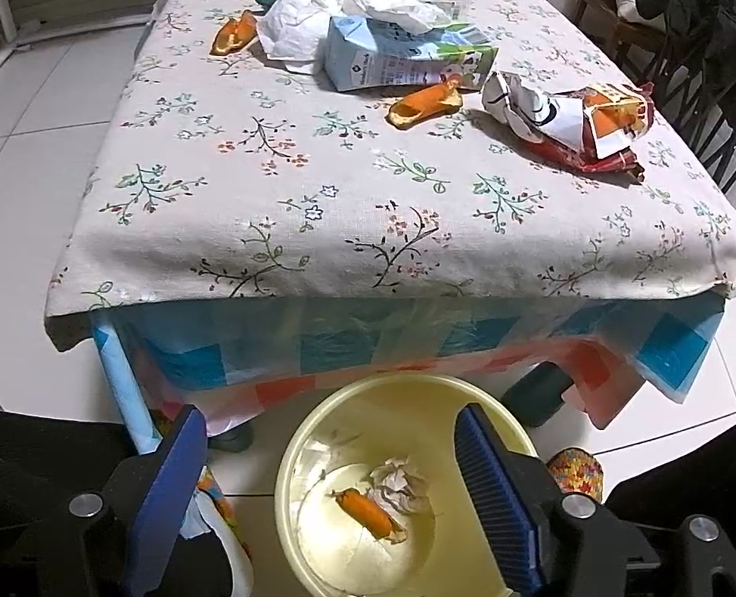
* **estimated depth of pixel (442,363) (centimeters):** 40.1
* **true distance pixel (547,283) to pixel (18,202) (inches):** 37.5
